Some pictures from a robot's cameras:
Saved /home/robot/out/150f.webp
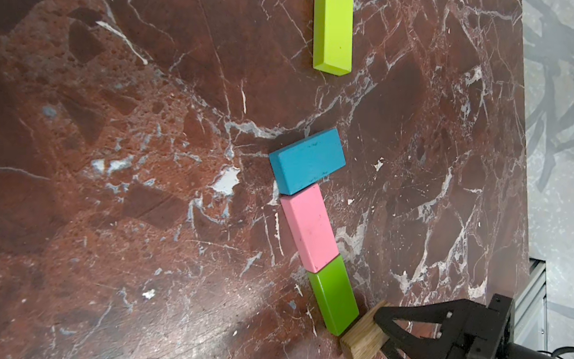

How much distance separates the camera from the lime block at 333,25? Roughly 245mm.
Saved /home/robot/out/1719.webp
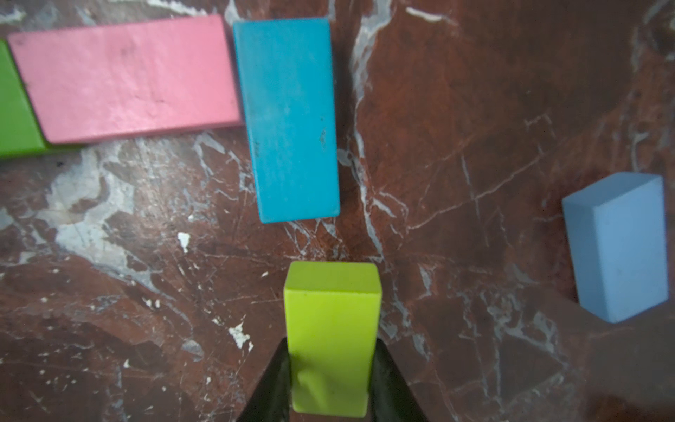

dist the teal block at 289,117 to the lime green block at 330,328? Roughly 66mm.
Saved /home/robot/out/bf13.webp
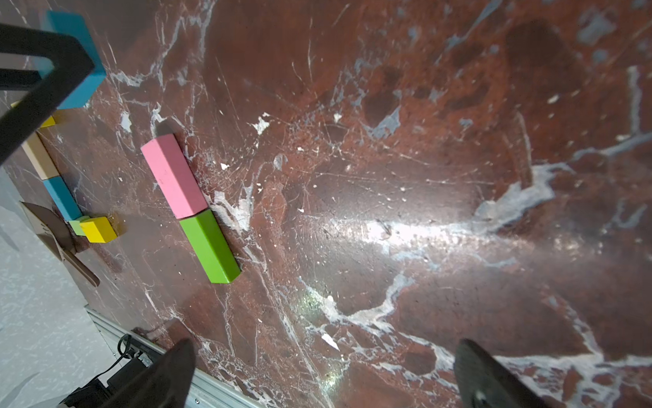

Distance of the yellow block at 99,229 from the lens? Roughly 336mm.
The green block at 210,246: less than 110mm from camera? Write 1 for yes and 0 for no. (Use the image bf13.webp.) 0
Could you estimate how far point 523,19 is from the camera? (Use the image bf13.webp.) Roughly 87mm.
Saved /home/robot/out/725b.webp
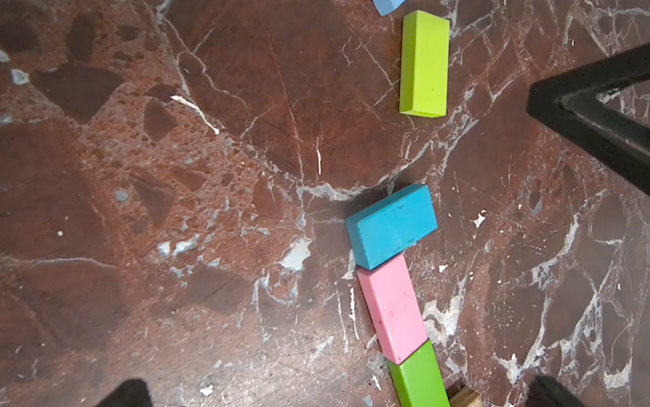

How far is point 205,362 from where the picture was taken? Roughly 212mm.
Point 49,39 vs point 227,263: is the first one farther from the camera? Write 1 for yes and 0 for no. 0
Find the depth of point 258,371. Roughly 226mm.
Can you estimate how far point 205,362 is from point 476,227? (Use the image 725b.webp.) Roughly 211mm.
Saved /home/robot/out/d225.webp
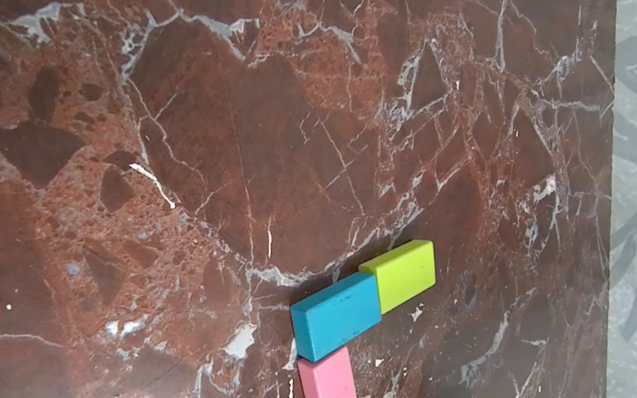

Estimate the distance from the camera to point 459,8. Roughly 363mm.
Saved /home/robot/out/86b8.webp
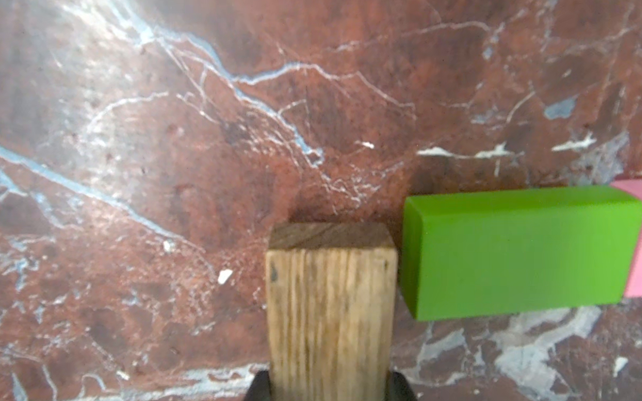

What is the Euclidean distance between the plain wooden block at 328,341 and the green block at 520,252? Roughly 54mm.
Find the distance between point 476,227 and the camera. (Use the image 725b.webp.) Roughly 307mm.
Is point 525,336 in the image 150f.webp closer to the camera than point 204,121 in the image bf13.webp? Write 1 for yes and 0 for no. 0
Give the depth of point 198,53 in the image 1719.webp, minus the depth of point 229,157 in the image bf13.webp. -111mm.
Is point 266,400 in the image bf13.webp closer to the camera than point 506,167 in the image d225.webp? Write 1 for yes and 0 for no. 1
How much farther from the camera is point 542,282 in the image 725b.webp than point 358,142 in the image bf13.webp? 222mm.
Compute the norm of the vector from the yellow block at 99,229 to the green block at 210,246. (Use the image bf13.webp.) Roughly 234mm.
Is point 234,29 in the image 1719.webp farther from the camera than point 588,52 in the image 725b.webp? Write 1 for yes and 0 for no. 0
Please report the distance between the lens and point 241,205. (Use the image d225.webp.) Roughly 220mm.
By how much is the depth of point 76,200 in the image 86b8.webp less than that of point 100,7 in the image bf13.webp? 92mm.
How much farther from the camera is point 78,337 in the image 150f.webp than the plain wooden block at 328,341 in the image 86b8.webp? 84mm.
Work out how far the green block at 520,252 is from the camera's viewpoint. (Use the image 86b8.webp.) Roughly 93mm.
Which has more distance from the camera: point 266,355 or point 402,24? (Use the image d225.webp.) Point 402,24.
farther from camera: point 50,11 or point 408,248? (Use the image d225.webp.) Point 408,248.
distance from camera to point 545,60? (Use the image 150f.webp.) Roughly 551mm.
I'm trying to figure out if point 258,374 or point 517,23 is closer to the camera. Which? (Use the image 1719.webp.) Point 517,23.
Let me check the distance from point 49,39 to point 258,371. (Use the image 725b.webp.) Roughly 180mm.
